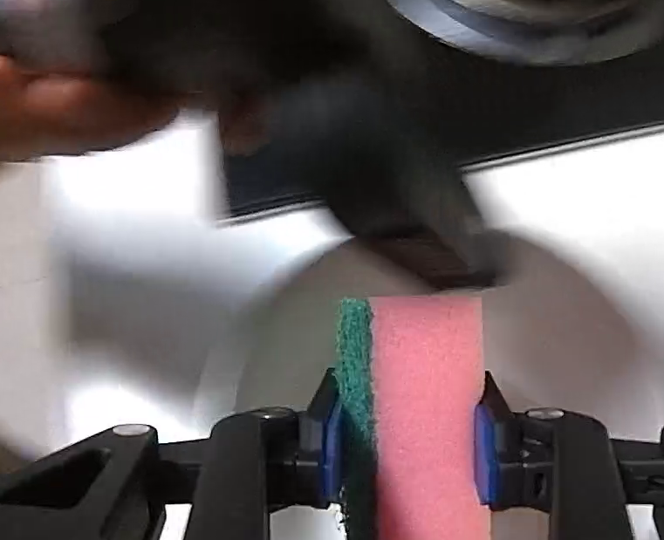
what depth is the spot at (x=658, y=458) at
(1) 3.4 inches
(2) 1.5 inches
1
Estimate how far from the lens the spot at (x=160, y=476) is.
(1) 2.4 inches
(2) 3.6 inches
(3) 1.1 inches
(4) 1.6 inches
2
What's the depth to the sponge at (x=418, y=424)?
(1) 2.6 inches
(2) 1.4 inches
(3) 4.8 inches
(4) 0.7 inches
3
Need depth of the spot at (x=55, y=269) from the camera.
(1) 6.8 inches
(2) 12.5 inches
2
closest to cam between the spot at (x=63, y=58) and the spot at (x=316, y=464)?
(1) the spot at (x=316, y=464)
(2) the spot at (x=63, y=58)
1
